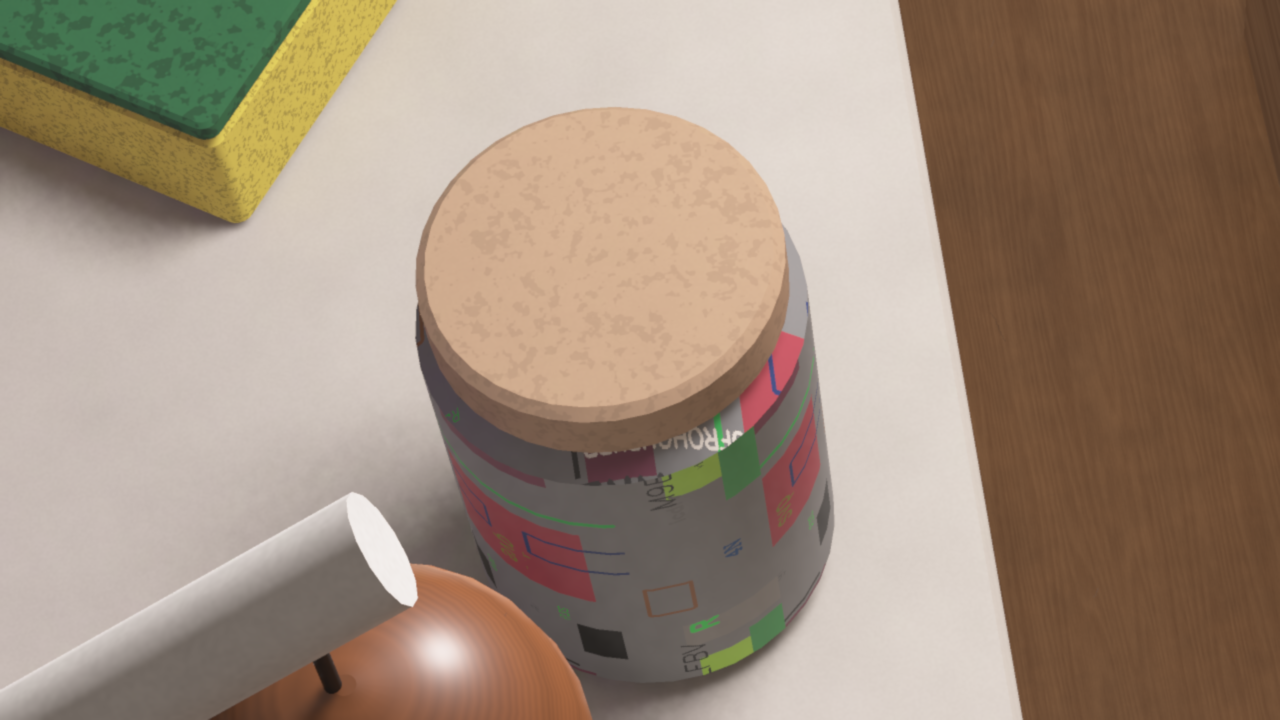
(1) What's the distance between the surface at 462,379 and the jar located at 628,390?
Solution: About 3.1 cm.
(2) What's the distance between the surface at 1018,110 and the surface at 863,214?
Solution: About 117.1 cm.
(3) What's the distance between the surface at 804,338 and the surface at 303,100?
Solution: About 17.9 cm.
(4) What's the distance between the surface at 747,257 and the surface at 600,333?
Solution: About 3.0 cm.
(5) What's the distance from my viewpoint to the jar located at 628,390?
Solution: About 62.1 cm.
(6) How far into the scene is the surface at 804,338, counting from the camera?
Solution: About 64.6 cm.
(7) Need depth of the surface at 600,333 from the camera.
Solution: About 62.7 cm.
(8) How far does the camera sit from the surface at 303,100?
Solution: About 78.0 cm.
